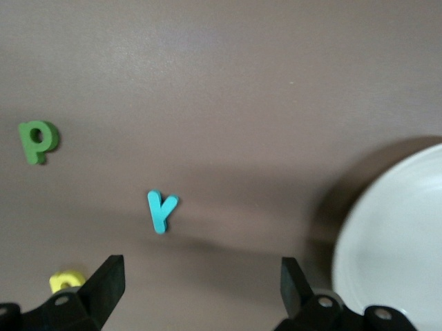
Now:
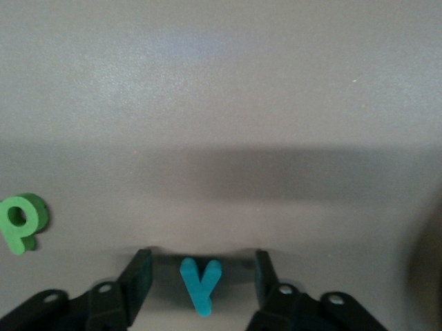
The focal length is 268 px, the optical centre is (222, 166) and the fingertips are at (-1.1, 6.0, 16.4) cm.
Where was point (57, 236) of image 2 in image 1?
[62, 156]
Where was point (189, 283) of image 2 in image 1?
[152, 205]
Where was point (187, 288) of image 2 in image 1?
[150, 208]
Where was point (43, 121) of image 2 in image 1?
[67, 71]
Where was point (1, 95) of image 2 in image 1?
[41, 46]
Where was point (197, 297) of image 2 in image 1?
[156, 218]
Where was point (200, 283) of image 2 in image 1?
[160, 208]
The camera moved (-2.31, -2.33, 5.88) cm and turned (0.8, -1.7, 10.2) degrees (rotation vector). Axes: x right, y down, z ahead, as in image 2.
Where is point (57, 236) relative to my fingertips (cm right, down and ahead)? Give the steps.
In image 1: (62, 156)
Lens distortion: small
With the camera's turn undone = (62, 156) rotated by (-0.8, 1.7, -10.2) degrees = (74, 187)
Disparity in y = 187 - 236 = -49 px
Pixels from centre = 187 - 166 = 21 px
Depth = (focal length * move down - pixels from centre * move ahead) / disparity = (268 * (-2.33) - 21 * 5.88) / (-49) = (-624.44 - 123.48) / (-49) = -747.92 / (-49) = 15.3 cm
Right of the camera = (x - centre x) * depth / focal length = (57 - 222) * 15.3 / 268 = -9.4 cm
Down from the camera = (y - centre y) * depth / focal length = (236 - 166) * 15.3 / 268 = 4.0 cm
From the fingertips = (right, down, depth) - fingertips = (-9.4, 4.0, 15.3) - (-1.1, 6.0, 16.4) = (-8.3, -2.0, -1.1) cm
If I closed now, would that point be between the fingertips? no
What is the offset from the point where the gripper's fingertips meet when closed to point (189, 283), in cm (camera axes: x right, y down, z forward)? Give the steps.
In image 1: (152, 205)
Lens distortion: small
With the camera's turn undone = (152, 205) rotated by (-0.8, 1.7, -10.2) degrees = (169, 220)
Disparity in y = 220 - 283 = -63 px
Pixels from centre = 220 - 166 = 54 px
Depth = (focal length * move down - pixels from centre * move ahead) / disparity = (268 * (-2.33) - 54 * 5.88) / (-63) = (-624.44 - 317.52) / (-63) = -941.96 / (-63) = 15.0 cm
Right of the camera = (x - centre x) * depth / focal length = (189 - 222) * 15.0 / 268 = -1.8 cm
Down from the camera = (y - centre y) * depth / focal length = (283 - 166) * 15.0 / 268 = 6.5 cm
From the fingertips = (right, down, depth) - fingertips = (-1.8, 6.5, 15.0) - (-1.1, 6.0, 16.4) = (-0.7, 0.5, -1.4) cm
If I closed now, would that point be between the fingertips? yes
